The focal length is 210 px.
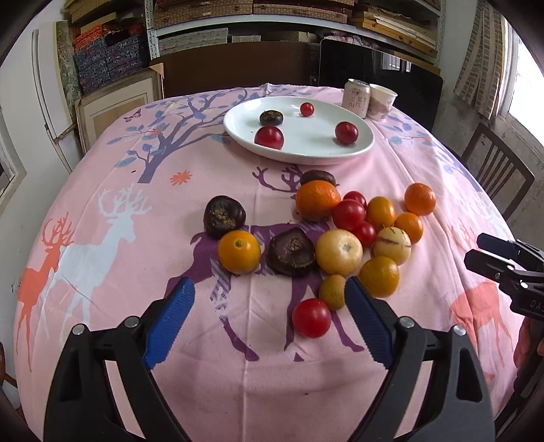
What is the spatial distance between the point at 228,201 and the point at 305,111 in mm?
285

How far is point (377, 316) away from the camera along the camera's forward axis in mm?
73

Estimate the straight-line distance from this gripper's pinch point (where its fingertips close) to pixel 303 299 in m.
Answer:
0.056

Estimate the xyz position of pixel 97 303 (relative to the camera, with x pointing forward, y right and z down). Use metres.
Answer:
(0.146, -0.172, 0.079)

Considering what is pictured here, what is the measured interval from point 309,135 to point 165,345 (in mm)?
349

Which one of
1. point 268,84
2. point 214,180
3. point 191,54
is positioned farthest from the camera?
point 191,54

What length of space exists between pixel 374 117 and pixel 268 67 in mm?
805

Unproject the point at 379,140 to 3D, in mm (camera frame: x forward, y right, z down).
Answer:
(348, 219, -164)

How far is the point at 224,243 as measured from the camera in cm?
16.4

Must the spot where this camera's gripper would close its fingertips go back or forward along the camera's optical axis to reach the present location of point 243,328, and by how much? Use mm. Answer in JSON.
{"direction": "forward", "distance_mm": 21}

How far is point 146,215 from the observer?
0.219 metres

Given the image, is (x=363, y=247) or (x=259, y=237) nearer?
(x=363, y=247)

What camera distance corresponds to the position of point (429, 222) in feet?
0.726

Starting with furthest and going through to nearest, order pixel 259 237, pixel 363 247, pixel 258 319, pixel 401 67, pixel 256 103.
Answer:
pixel 401 67 → pixel 256 103 → pixel 259 237 → pixel 363 247 → pixel 258 319

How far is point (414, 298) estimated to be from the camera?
0.527ft

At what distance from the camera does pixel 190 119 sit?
15.02 inches

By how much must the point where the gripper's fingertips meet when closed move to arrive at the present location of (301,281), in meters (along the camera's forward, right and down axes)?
(0.046, 0.028, 0.015)

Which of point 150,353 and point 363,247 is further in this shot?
point 363,247

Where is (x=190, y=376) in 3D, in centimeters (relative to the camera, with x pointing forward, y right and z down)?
(12.1, -6.0, 11.7)

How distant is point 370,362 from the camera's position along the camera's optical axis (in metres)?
0.125

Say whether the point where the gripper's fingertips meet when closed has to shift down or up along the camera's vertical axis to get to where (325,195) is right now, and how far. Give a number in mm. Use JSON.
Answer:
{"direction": "up", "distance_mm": 61}

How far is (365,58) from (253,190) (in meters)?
2.721

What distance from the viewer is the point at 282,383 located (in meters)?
0.118

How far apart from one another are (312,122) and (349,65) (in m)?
2.436

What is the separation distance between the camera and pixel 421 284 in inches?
6.64

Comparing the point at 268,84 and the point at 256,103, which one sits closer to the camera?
the point at 256,103

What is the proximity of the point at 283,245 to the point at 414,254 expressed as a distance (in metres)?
0.153
